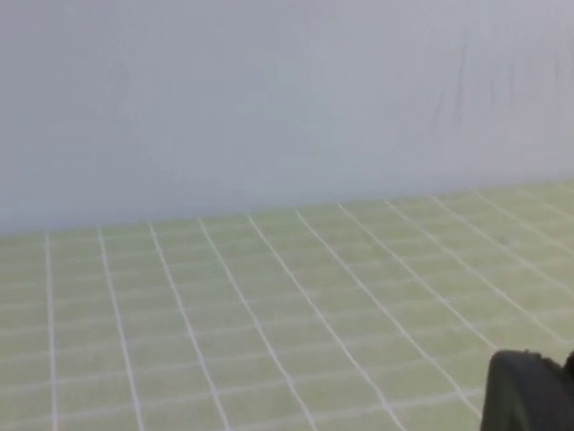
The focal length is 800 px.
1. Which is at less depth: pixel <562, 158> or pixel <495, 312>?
pixel <495, 312>
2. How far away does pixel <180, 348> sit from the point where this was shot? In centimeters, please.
51.6 cm
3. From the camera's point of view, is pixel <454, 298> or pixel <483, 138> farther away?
pixel <483, 138>
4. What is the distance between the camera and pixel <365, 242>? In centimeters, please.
66.7 cm
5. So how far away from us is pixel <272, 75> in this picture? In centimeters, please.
70.4 cm
